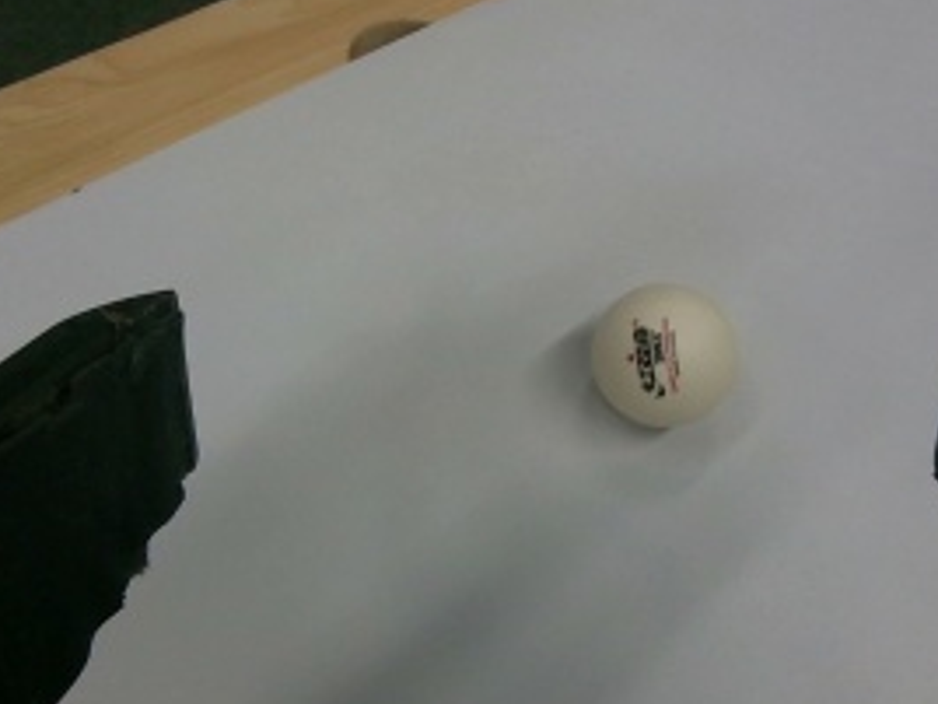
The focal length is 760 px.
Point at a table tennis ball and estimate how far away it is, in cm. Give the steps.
Location: (666, 337)
Endpoints: (593, 355), (736, 355)
Span in the image = 736 - 593 = 143 px
Real span ≈ 3.8 cm
Depth = focal length * real span / span in the image = 760 * 3.8 / 143 = 20.2 cm
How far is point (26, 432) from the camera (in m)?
0.06
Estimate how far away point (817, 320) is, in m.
0.25
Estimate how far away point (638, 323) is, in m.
0.20
